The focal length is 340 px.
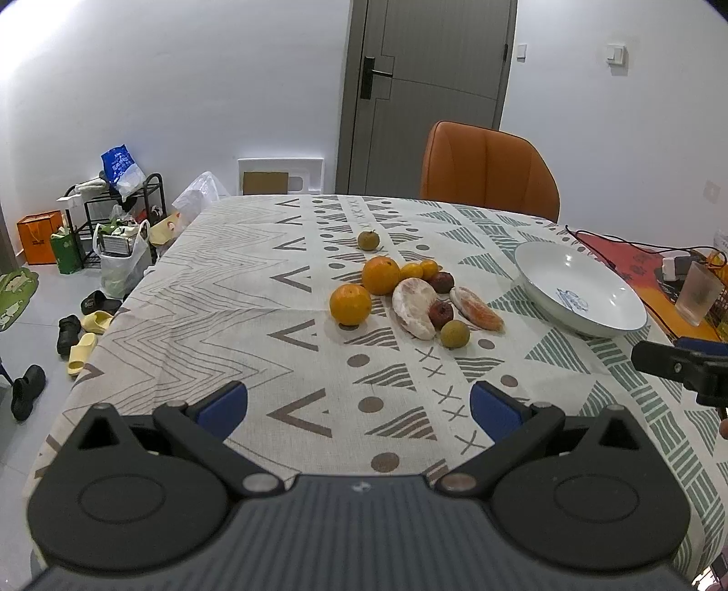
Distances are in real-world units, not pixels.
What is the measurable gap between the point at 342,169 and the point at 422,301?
5.069 ft

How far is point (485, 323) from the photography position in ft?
1.047

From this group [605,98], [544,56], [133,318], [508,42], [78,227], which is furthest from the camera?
[78,227]

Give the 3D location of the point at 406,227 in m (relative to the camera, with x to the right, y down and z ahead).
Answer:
(0.067, -0.113, 0.489)

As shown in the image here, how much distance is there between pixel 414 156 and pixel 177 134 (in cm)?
129.0

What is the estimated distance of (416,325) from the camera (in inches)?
11.87

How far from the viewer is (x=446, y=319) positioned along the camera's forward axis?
1.022 ft

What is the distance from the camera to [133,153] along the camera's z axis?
143.6cm

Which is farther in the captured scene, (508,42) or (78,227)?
(78,227)

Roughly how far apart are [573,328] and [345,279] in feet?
0.856

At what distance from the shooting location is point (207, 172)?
4.876ft

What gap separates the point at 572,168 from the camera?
43.70 inches

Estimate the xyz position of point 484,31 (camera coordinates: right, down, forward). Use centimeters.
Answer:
(66.6, -146.0, 128.5)

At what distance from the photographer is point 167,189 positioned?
1.597m

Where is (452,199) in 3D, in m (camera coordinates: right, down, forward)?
(0.234, -0.266, 0.816)

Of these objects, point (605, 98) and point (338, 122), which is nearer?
point (605, 98)

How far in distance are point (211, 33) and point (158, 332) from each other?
172.8 centimetres

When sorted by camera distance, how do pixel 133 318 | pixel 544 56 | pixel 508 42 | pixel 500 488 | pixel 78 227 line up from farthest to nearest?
pixel 78 227
pixel 508 42
pixel 544 56
pixel 133 318
pixel 500 488

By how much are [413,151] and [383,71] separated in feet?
1.547

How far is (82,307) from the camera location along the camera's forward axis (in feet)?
4.126

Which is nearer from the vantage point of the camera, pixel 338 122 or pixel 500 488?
pixel 500 488

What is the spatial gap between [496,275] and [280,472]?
1.136ft

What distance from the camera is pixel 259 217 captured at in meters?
0.498
